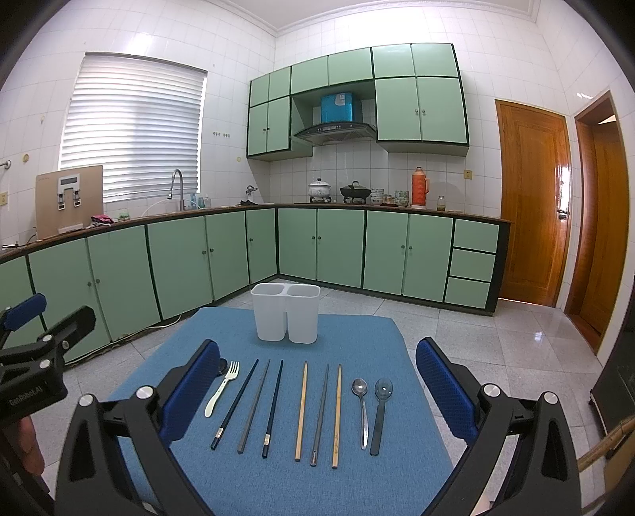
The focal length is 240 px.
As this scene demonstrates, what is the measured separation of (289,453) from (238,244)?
1.937 metres

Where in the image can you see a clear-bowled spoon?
(380, 415)

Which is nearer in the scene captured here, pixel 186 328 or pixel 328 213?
pixel 186 328

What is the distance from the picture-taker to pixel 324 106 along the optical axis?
2.106 metres

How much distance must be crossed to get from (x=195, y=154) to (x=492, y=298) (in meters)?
2.973

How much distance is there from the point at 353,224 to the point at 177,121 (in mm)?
1946

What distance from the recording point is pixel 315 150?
2622 millimetres

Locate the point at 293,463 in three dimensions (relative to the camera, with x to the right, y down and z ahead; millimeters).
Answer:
(-32, 256, 249)

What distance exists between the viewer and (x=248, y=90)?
7.572 ft

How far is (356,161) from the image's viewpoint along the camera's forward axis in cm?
241.5

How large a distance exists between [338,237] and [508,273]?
5.839 feet

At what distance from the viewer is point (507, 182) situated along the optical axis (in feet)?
5.569

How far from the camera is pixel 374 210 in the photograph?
1.921m

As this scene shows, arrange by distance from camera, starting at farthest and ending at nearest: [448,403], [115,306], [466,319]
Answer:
[466,319], [115,306], [448,403]

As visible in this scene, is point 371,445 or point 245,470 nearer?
point 245,470

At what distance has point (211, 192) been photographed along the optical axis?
2.262 meters

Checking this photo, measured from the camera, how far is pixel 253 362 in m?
0.471

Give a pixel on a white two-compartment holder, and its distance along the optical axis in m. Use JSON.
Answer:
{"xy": [286, 318], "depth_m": 0.552}

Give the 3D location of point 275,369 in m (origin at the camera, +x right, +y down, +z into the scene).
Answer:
(-0.084, 0.197, 0.455)
